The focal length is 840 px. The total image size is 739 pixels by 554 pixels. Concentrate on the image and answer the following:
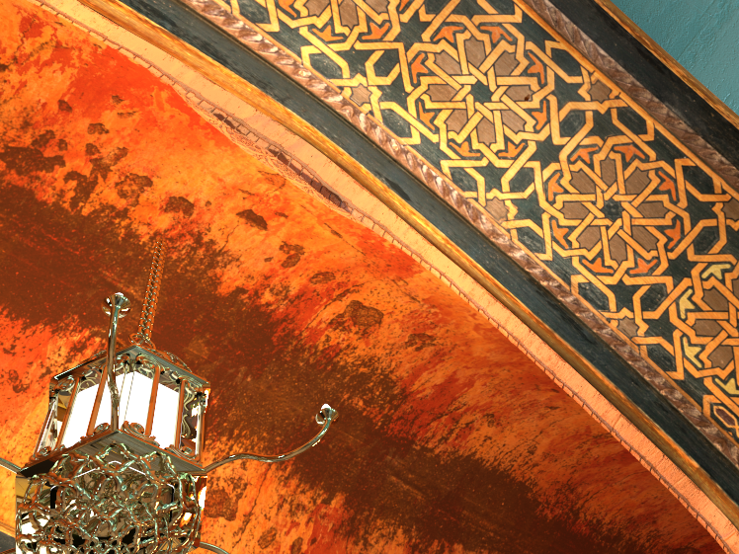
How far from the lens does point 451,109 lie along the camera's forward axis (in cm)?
326

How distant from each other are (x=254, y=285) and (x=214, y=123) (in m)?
1.20

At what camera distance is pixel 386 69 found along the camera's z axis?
3.25m

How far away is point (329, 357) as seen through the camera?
15.5ft

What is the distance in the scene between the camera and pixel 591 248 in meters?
3.22

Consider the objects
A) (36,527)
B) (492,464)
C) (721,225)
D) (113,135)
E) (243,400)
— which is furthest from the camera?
(492,464)

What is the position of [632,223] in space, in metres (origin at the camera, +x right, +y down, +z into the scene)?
(1.02, -0.21, 3.16)

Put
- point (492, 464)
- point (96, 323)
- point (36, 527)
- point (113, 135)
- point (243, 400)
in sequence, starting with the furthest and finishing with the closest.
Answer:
1. point (492, 464)
2. point (243, 400)
3. point (96, 323)
4. point (113, 135)
5. point (36, 527)

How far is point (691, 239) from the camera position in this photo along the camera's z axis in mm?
3093

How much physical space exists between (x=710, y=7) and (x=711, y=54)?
0.20 meters

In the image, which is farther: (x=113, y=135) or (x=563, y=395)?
(x=563, y=395)

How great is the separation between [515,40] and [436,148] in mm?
503

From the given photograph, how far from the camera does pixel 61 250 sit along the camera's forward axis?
425 centimetres

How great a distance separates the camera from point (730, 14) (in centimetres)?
340

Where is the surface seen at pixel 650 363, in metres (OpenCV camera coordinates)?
(1.10, 0.34, 3.15)

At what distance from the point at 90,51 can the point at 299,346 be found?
1814mm

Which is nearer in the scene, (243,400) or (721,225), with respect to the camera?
(721,225)

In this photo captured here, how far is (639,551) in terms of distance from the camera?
575 cm

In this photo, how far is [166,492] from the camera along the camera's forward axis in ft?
7.91

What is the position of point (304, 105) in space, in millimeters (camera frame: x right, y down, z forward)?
(-239, -641, 3267)

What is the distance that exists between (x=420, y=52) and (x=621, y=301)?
1.24 m

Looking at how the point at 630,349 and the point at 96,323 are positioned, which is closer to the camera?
the point at 630,349

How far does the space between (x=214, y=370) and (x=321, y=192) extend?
1.54 meters
